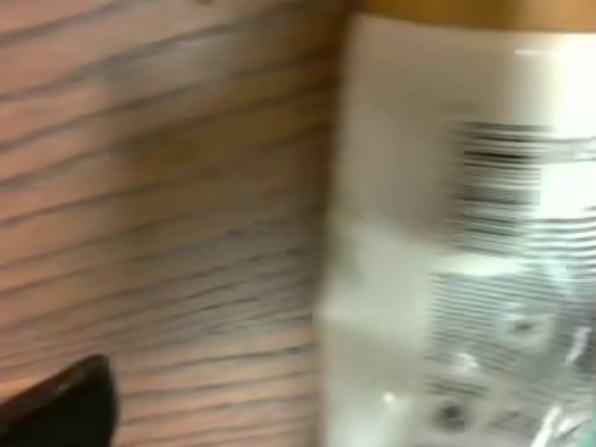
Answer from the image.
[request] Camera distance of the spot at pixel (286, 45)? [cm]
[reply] about 11.7 cm
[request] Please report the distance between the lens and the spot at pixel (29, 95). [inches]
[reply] about 4.8 in
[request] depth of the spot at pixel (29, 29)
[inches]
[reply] about 4.6 in
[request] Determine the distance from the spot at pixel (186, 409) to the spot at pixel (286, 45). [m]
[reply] about 0.112 m
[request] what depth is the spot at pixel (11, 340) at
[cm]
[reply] about 15.2 cm
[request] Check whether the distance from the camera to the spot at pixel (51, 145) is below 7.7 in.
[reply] yes
